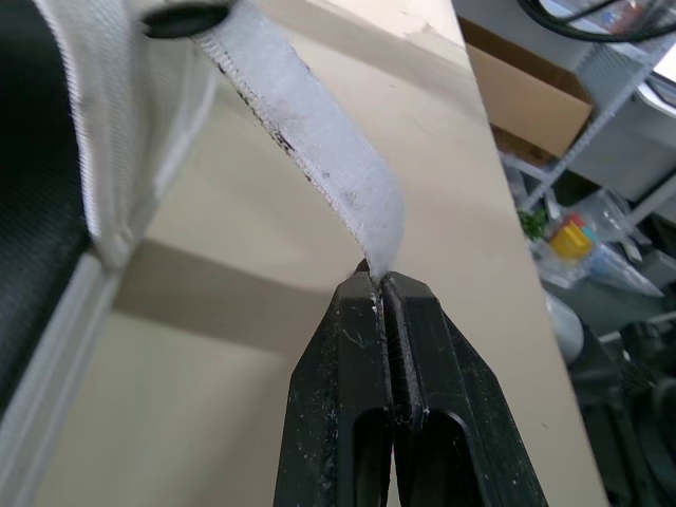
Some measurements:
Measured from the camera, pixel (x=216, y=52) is 2.9 inches away.
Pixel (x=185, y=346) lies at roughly 3.7 inches from the camera.
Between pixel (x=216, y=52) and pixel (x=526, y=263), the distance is 5.7 inches.
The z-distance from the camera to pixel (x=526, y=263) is 6.8 inches.
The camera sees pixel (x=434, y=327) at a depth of 2.8 inches.
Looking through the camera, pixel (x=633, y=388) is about 9.7 inches away.
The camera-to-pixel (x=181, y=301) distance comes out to 3.9 inches.
